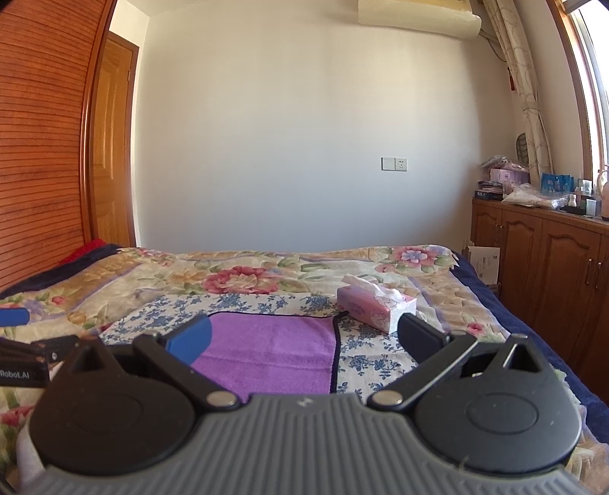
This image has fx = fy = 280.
distance camera the towel near (274, 350)
In m, please.
0.45
Which object has the greater depth, the wooden cabinet near (544, 264) or pixel (178, 215)?
pixel (178, 215)
Okay, how far behind pixel (513, 192) does pixel (244, 148) sit? In m, please.
0.54
the depth at pixel (489, 236)? In m, please.
1.48
What depth would a depth sensor at the camera report for pixel (246, 151)? In m, please.
1.77
How far does pixel (254, 50) lie from the point of view of this shot? In m, please.
1.58
